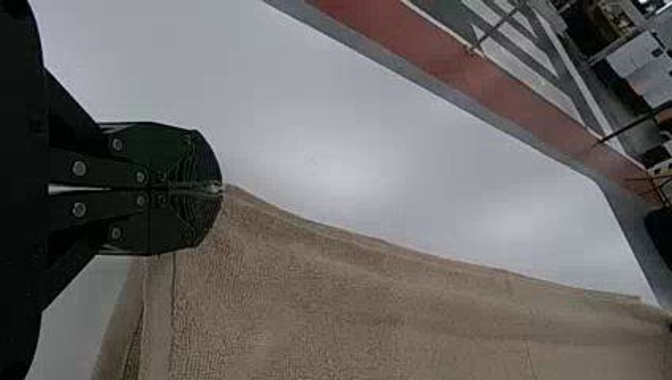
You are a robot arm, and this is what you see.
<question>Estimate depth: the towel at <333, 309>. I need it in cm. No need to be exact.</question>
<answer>28 centimeters</answer>
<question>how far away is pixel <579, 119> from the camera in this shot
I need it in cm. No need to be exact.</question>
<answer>466 centimeters</answer>
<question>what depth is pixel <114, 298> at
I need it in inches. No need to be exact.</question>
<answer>9 inches</answer>
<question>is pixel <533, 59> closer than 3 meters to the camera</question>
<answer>no</answer>
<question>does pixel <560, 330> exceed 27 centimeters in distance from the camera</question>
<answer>yes</answer>
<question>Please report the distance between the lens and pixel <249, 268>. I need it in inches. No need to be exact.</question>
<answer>10 inches</answer>
